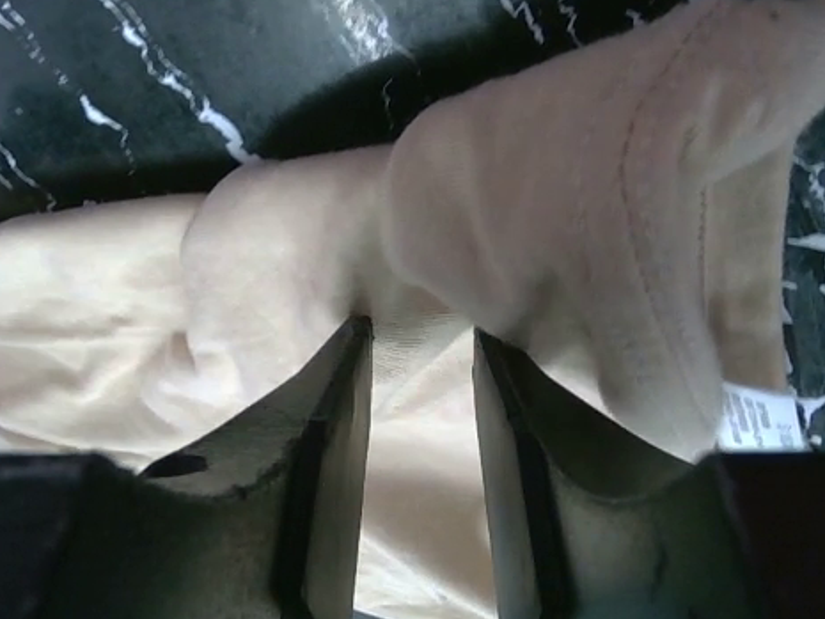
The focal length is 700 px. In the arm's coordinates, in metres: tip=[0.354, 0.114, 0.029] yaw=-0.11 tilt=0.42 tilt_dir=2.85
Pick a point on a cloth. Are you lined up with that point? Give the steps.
Cloth: at (581, 208)
Going straight down, the gripper lands at: (421, 330)
Gap right in the image ≈ 0.029 m
Gap up in the image ≈ 0.056 m
Image right, in the arm's axes = (cos(yaw), sin(yaw)) = (cos(-0.11), sin(-0.11)) = (0.994, -0.110)
Image up, in the arm's axes = (-sin(yaw), cos(yaw)) = (0.110, 0.994)
Move = gap right * image right + gap up * image up = 0.029 * (0.994, -0.110) + 0.056 * (0.110, 0.994) = (0.035, 0.052) m
Goal = tip + move = (0.354, 0.114) + (0.035, 0.052) = (0.389, 0.166) m
Distance to move = sqrt(0.035^2 + 0.052^2) = 0.063 m
Lined up (within 0.02 m)? 0.063 >= 0.02, so no
